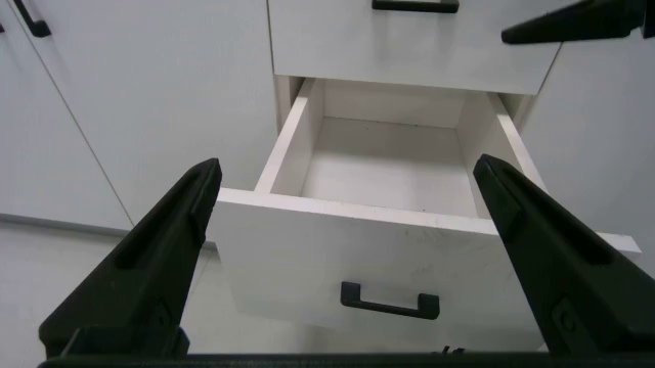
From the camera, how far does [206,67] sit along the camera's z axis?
0.51m

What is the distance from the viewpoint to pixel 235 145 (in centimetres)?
58.9

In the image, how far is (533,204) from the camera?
0.331 feet

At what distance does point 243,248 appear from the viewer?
0.33m

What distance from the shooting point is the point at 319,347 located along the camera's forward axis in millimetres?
717

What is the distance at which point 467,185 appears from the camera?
22.94 inches

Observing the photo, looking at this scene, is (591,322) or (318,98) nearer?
(591,322)

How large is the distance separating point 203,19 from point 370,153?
0.36 metres

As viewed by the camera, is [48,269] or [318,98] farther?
[48,269]

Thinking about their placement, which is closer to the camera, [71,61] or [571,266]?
[571,266]

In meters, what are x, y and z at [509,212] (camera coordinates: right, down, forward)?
(0.058, 0.007, 0.107)

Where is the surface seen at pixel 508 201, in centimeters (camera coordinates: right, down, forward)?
(5.9, 0.3, 10.8)

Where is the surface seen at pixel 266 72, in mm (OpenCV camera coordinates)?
(-89, -177, 496)

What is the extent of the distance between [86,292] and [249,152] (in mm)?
538

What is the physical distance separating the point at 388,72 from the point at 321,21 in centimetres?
11.3

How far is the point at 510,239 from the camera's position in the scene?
4.27 inches

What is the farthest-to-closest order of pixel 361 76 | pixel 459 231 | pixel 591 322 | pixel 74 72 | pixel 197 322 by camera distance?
pixel 197 322 > pixel 74 72 > pixel 361 76 > pixel 459 231 > pixel 591 322

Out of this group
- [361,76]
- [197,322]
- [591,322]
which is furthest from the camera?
[197,322]

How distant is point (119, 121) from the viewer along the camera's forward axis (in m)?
0.59

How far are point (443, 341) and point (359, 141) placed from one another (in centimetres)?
39.2

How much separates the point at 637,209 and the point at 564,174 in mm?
152

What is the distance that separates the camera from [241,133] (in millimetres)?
572

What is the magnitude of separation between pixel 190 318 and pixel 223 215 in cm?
56.4
